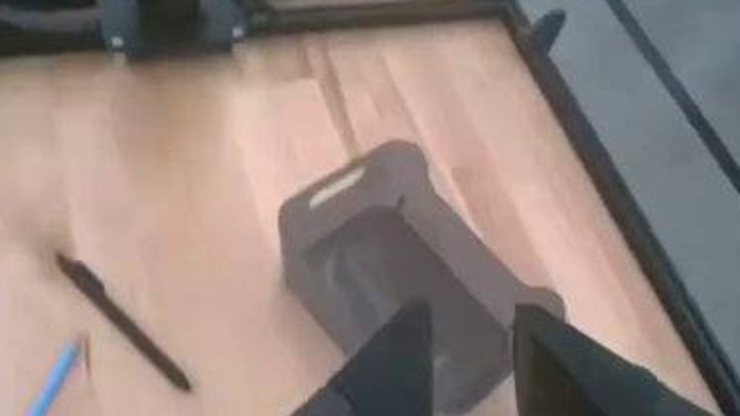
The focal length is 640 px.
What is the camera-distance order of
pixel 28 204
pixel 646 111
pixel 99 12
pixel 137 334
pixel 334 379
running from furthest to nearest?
pixel 646 111, pixel 99 12, pixel 28 204, pixel 137 334, pixel 334 379

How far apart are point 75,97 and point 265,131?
16.4 cm

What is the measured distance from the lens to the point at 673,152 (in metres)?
1.995

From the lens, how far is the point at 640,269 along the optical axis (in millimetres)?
602

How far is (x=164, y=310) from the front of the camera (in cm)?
49.3

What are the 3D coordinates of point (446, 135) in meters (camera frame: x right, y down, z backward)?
(0.078, -0.073, -0.645)

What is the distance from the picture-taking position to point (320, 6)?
692 millimetres

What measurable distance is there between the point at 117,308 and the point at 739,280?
1.795 meters

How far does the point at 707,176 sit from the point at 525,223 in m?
1.649

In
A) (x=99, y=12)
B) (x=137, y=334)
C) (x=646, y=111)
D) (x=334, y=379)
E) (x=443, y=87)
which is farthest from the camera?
(x=646, y=111)

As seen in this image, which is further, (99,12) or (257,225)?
(99,12)

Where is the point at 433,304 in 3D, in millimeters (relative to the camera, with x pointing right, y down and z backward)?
(54, 82, -539)

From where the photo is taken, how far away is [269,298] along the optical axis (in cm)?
51.5

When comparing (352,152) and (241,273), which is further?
(352,152)

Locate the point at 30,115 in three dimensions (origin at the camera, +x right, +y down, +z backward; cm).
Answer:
(-28.4, -7.7, -56.2)

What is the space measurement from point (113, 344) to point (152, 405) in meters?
0.054

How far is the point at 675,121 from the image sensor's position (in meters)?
2.072

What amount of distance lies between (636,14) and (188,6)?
215.4cm

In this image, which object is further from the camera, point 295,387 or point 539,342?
point 295,387

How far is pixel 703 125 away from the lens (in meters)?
2.095

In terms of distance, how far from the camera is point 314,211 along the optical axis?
0.509 meters

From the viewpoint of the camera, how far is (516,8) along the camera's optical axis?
745mm

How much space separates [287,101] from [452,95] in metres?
0.174
